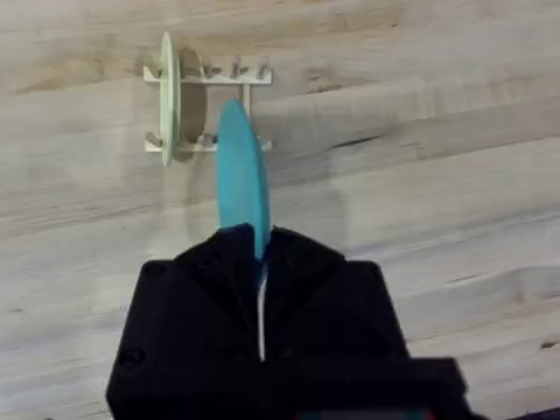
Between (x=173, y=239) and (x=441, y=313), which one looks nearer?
(x=173, y=239)

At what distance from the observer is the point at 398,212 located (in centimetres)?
47.3

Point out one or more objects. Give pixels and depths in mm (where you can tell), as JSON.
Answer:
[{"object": "teal plate", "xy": [240, 188]}, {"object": "dish rack", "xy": [207, 107], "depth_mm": 432}, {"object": "cream-yellow plate", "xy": [167, 98]}]

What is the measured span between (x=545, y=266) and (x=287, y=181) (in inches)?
12.33

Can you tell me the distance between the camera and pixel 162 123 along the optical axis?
1.302 ft

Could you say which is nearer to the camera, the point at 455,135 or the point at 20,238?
the point at 20,238

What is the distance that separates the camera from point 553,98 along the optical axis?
0.490 m

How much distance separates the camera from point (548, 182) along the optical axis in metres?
0.497

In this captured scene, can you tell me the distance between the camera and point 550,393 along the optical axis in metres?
0.518

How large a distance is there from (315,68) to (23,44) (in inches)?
11.47

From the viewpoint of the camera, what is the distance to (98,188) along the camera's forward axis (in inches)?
16.63

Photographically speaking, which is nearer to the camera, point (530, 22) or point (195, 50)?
point (195, 50)

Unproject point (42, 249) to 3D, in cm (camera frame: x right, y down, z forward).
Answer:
(-24.0, 4.0, 41.9)

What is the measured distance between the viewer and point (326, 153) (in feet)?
1.494

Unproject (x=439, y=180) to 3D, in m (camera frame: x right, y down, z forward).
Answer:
(0.173, -0.033, 0.477)

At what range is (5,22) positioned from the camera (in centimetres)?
39.7

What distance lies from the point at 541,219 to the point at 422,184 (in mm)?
147

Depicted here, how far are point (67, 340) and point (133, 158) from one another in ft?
0.656
